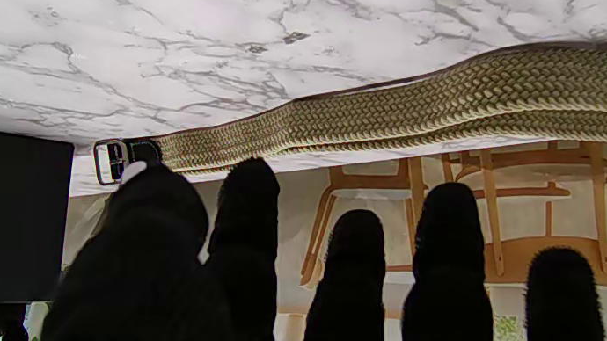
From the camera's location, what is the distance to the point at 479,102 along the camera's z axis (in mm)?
240

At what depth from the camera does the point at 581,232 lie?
1.853ft

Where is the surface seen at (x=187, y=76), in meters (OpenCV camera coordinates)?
(-0.068, -0.056, 0.289)

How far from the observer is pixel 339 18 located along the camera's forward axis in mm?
215

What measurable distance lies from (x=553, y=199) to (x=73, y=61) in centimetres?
54.7

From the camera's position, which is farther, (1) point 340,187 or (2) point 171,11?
(1) point 340,187

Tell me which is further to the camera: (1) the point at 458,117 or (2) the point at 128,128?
(2) the point at 128,128

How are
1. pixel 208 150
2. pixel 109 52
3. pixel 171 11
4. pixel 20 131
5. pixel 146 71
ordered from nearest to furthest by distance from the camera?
pixel 171 11 → pixel 109 52 → pixel 146 71 → pixel 208 150 → pixel 20 131

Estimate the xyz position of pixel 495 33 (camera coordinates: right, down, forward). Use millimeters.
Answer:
(91, -65, 223)

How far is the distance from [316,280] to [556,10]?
21.90 inches

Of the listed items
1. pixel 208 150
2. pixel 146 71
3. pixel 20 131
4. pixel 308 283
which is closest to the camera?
pixel 146 71

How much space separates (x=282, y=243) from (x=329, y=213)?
8.9 centimetres

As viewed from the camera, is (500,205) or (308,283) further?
(308,283)

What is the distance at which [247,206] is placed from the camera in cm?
13.3

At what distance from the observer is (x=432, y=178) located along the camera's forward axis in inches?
25.94

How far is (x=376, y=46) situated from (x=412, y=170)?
45.4cm

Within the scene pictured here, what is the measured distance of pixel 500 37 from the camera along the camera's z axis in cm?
22.6

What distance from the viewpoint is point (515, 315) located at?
1.874 feet

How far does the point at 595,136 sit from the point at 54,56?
0.314 m

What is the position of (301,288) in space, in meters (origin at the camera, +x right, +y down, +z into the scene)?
(-0.002, 0.173, 0.708)

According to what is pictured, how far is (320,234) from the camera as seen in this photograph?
71.5cm

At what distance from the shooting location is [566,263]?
0.128 meters

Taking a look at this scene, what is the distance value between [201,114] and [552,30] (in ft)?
0.789
